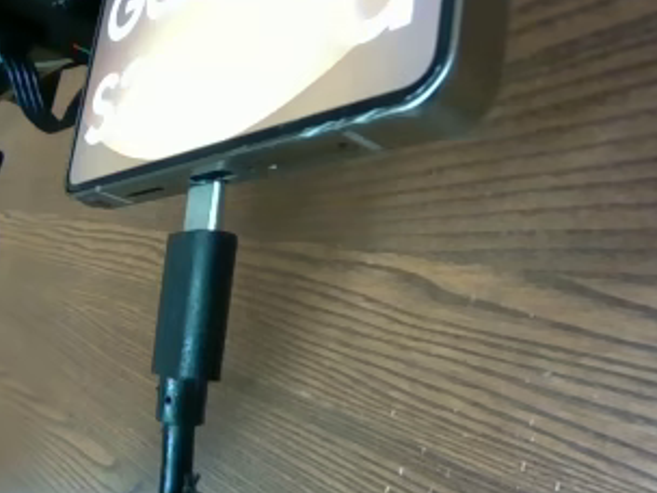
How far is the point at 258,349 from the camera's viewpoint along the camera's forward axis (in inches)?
14.45

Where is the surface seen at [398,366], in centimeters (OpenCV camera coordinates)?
(2.7, 5.0, 29.8)

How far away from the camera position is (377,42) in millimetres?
74

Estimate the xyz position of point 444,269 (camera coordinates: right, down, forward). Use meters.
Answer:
(0.043, 0.009, 0.289)

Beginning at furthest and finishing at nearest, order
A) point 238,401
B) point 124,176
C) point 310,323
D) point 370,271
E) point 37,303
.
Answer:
point 37,303
point 238,401
point 310,323
point 370,271
point 124,176

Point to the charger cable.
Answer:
(180, 448)

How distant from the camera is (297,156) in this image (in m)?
0.084

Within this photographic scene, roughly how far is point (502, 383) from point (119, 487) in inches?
11.95

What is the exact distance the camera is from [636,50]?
0.249m

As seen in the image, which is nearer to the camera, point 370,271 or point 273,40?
point 273,40

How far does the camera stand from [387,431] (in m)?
0.296

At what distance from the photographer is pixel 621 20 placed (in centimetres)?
25.4

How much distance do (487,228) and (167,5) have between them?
0.191 metres

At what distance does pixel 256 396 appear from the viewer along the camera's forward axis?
1.191 feet

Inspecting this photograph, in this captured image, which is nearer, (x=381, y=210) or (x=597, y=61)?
(x=597, y=61)

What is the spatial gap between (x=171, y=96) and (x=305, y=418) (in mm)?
256

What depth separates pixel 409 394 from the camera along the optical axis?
0.292 meters

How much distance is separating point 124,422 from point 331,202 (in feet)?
0.766
